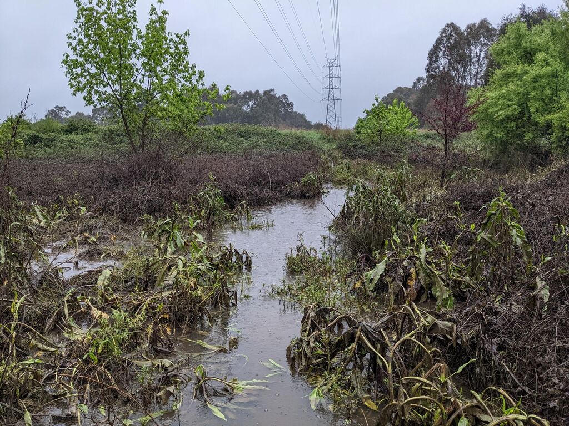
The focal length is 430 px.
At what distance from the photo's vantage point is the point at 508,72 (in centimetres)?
1362

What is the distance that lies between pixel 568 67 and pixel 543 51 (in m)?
1.02

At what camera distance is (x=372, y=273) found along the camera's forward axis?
422 centimetres

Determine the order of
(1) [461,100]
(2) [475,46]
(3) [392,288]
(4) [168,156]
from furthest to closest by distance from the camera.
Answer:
(2) [475,46] → (4) [168,156] → (1) [461,100] → (3) [392,288]

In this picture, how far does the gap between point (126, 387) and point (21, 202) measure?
6181 millimetres

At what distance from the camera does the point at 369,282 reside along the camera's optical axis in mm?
4609

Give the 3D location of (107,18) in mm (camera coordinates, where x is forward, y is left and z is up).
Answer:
(12555, 5120, 5634)

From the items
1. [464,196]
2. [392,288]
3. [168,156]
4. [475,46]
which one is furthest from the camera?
[475,46]

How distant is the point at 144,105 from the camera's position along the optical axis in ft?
45.0

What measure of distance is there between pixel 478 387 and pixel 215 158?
13609 mm

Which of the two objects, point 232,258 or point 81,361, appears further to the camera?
point 232,258

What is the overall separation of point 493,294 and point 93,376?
3324mm

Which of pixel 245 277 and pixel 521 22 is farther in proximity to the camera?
pixel 521 22

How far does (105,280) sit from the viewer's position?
15.5 ft

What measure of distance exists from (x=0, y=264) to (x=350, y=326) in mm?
3405

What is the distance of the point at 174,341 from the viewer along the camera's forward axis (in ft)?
13.9

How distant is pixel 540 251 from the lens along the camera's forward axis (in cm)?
459

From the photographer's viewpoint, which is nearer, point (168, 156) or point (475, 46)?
point (168, 156)

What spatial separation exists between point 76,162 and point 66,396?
44.5 ft

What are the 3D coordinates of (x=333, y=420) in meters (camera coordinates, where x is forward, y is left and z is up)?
(3.12, -0.35, -1.49)

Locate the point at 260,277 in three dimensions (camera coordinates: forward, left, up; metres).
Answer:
(6.10, 0.33, -0.91)

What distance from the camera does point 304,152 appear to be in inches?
790

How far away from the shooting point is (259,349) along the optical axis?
4137 mm
